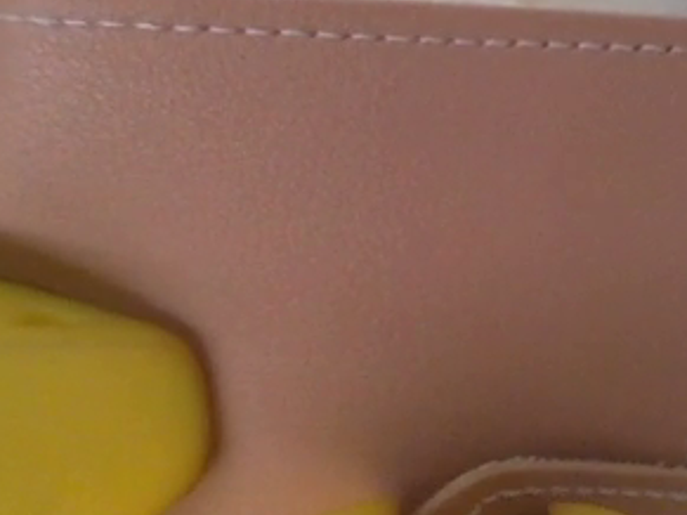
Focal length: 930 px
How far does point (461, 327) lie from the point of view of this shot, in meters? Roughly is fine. Depth: 0.09 m.
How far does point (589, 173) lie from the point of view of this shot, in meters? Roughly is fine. Depth: 0.09 m.
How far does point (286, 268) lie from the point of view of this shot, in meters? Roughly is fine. Depth: 0.09 m.
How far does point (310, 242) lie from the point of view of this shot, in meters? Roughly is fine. Depth: 0.09 m.
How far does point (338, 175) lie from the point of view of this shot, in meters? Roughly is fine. Depth: 0.09 m.
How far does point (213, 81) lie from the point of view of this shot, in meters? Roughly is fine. Depth: 0.09 m.
